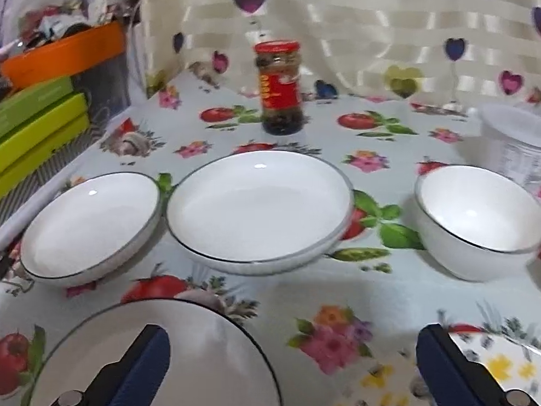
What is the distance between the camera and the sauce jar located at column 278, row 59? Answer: 407mm
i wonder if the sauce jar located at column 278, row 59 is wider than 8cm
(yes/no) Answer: no
